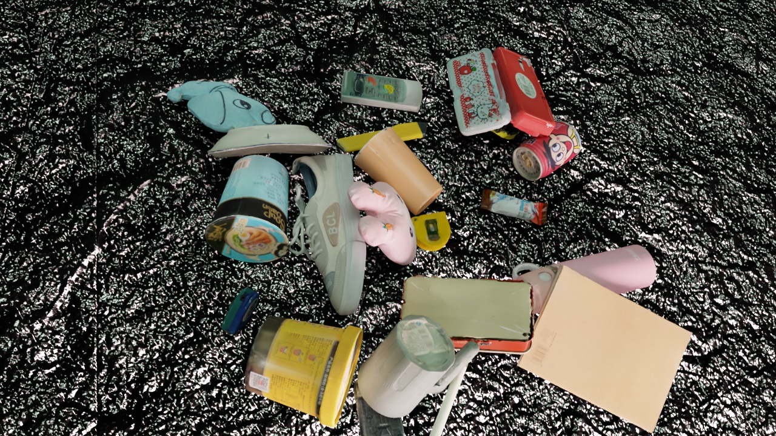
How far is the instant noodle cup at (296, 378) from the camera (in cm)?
66.9
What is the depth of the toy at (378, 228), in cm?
75.2
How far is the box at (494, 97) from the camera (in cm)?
90.9
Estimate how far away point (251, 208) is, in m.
0.705
